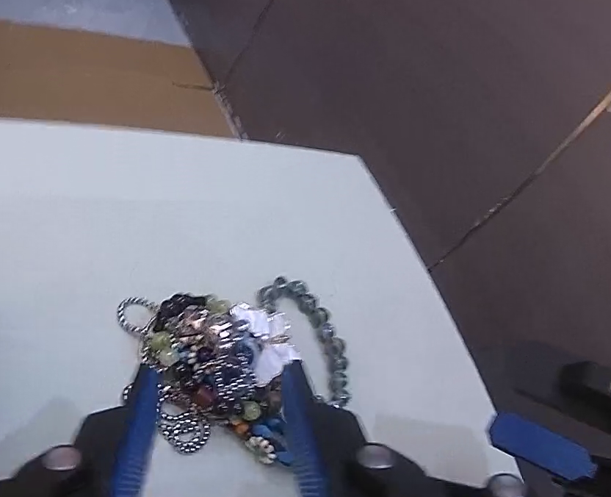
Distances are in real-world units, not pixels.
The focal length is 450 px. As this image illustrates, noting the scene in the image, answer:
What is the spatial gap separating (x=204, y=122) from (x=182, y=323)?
3.248 ft

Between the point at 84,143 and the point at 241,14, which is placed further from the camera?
the point at 241,14

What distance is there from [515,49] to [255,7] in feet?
2.366

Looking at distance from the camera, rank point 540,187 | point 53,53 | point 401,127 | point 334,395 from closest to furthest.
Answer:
point 334,395 → point 540,187 → point 401,127 → point 53,53

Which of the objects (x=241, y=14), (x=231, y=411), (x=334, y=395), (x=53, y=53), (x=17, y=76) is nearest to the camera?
(x=231, y=411)

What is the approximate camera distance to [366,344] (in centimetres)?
26.1

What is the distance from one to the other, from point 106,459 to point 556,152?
0.657 meters

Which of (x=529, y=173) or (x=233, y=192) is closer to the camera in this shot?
(x=233, y=192)

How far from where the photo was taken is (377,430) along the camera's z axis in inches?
8.97

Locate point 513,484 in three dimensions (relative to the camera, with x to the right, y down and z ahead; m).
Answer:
(0.041, 0.042, 0.070)

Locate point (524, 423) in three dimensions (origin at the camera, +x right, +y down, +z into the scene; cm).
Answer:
(10.9, 8.1, 18.7)

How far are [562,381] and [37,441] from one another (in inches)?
7.14

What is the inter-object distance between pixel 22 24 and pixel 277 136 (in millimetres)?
784

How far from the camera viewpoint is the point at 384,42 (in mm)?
779

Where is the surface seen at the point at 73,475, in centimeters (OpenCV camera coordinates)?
(-3.9, 4.0, 6.4)

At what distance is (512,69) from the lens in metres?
0.601

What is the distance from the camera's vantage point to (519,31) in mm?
582

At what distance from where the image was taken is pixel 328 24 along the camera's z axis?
878 mm

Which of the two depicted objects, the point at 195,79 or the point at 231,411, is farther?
the point at 195,79

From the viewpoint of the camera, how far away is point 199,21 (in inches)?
50.07

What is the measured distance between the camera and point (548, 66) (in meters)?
0.556

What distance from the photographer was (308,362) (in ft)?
0.755
